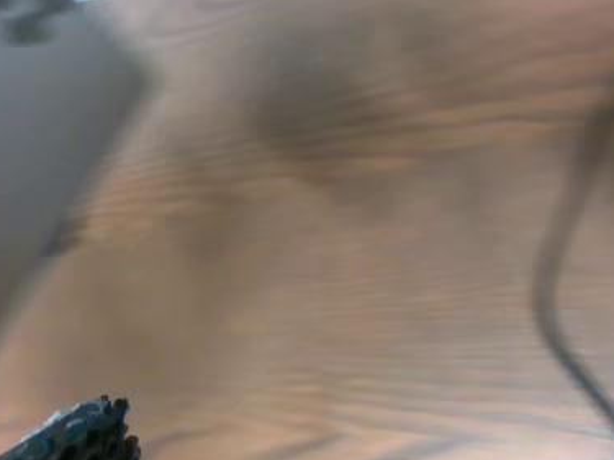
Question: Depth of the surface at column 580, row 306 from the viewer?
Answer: That's 271 millimeters.

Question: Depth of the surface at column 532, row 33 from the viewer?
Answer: That's 330 millimeters.

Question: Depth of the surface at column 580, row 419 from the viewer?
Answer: That's 256 millimeters.

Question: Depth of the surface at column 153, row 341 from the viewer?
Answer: That's 476 millimeters.

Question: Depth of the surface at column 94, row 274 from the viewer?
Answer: That's 556 millimeters.

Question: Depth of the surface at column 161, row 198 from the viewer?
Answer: That's 521 millimeters.

